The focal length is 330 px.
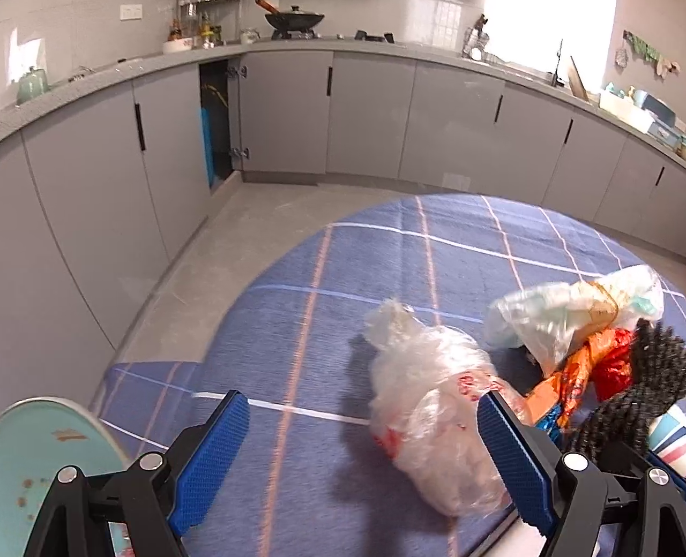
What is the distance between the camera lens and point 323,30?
1.585 metres

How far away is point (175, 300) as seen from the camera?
3.447 feet

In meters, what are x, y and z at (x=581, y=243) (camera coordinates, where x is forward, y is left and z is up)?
(0.336, -0.297, 0.051)

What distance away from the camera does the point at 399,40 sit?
1.604 metres

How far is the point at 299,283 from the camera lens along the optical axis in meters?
0.240

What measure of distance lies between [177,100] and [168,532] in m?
1.202

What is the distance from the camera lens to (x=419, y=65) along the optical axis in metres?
1.266

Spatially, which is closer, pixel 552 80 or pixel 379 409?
pixel 379 409

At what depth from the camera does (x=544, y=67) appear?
1.536 meters

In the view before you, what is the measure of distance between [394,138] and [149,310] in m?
1.325

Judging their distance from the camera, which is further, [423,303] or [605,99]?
[605,99]

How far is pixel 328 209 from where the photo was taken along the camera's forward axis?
1582 mm

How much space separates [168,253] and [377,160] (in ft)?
3.607

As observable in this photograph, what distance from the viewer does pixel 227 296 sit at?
109.7 cm

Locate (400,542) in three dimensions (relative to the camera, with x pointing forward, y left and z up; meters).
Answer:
(0.114, -0.025, -0.120)

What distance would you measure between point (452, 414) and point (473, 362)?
0.027 m

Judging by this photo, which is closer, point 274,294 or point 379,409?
point 379,409

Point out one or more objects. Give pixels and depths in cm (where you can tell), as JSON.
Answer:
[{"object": "blue checked tablecloth", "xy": [416, 255], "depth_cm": 27.9}, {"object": "teal bin", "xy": [24, 469]}]
